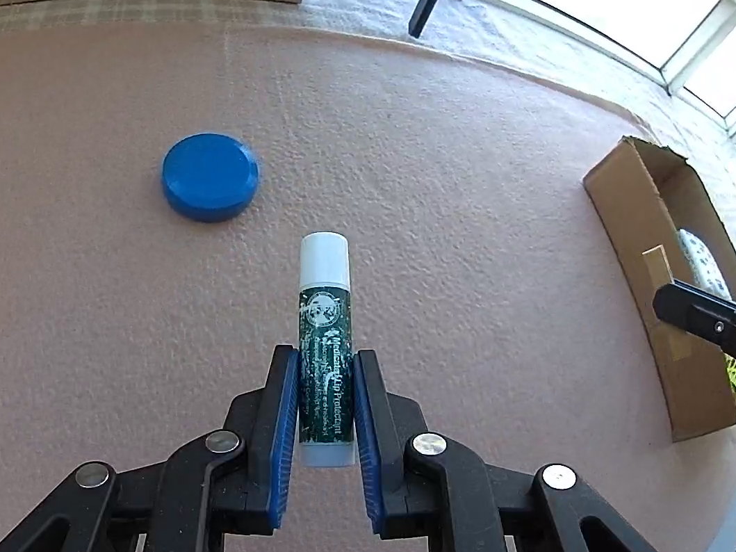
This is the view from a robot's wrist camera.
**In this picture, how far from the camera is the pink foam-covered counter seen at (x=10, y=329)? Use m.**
0.148 m.

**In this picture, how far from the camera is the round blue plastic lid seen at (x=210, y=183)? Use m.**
0.200 m.

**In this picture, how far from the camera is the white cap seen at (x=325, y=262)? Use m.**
0.130 m.

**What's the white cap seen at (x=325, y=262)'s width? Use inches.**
0.6 in.

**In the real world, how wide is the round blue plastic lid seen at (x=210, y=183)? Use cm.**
4.9 cm.

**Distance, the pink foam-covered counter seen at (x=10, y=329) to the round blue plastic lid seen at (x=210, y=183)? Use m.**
0.118 m.

